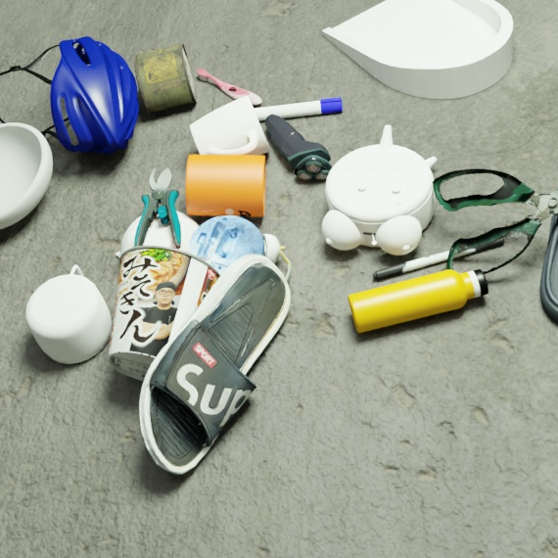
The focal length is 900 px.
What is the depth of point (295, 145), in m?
1.171
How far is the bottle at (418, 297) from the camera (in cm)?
97.6
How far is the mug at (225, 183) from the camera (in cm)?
115.5
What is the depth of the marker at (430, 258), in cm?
102.4
